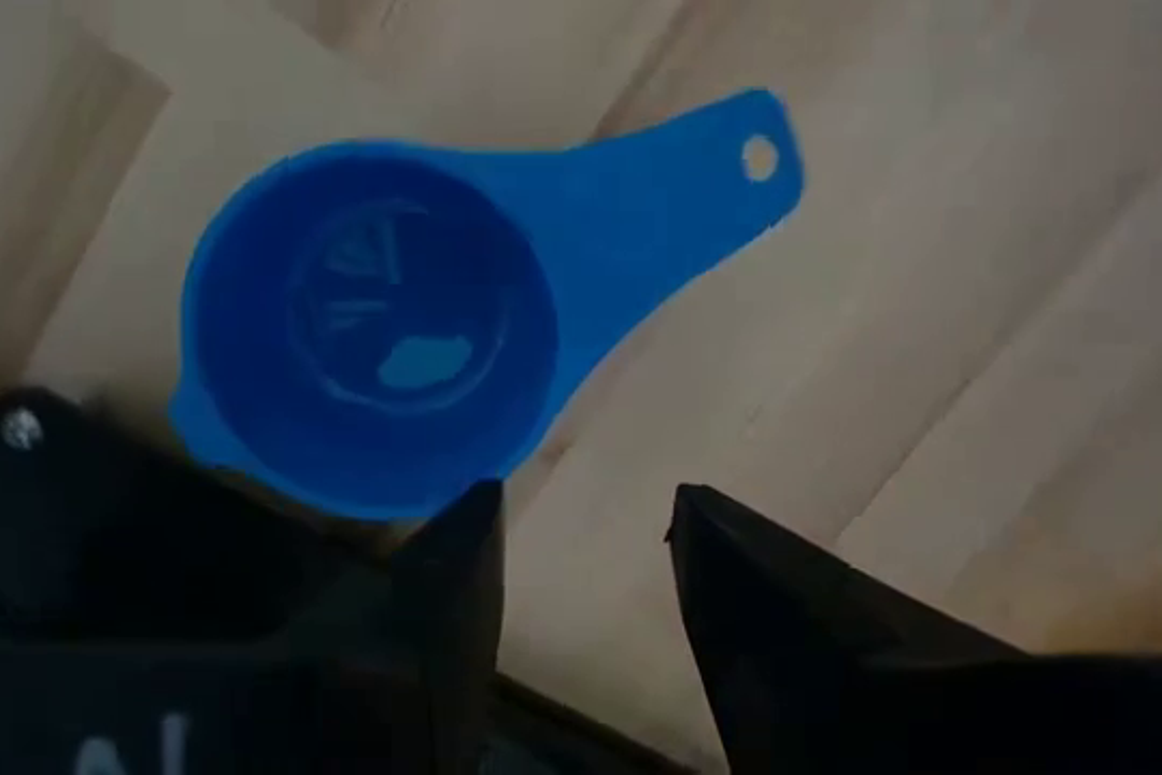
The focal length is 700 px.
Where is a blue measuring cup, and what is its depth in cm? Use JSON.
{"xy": [381, 323], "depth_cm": 19.1}
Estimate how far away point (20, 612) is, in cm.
18.0
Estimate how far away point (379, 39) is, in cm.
17.2
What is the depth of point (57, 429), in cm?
17.3
